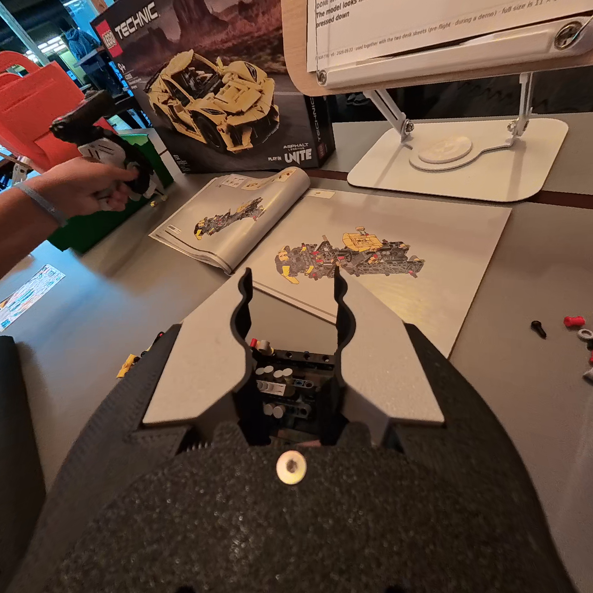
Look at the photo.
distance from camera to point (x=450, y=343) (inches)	7.8
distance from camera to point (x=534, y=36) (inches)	6.2
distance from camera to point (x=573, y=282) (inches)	7.7
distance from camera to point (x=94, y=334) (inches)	13.9
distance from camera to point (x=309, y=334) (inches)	9.6
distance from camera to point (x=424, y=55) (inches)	7.8
